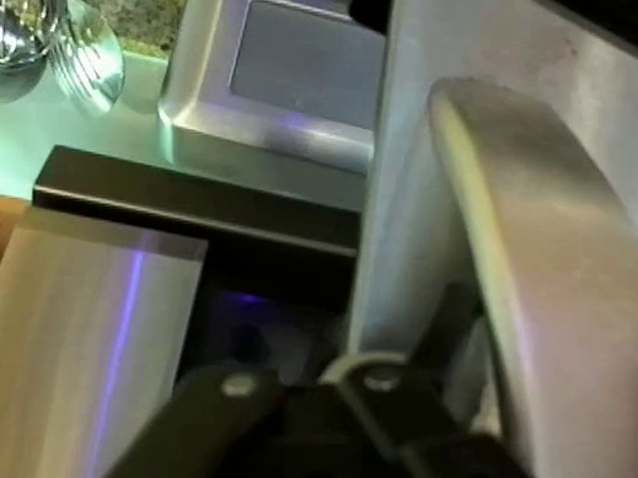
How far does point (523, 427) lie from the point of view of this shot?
0.132 m
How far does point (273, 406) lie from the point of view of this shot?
0.120 m
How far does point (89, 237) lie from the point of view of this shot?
0.371 m
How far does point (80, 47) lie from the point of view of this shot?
0.743 m
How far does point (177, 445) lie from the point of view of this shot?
0.109 m
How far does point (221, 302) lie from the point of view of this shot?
0.388 m
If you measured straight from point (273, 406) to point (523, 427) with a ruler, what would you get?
0.039 m
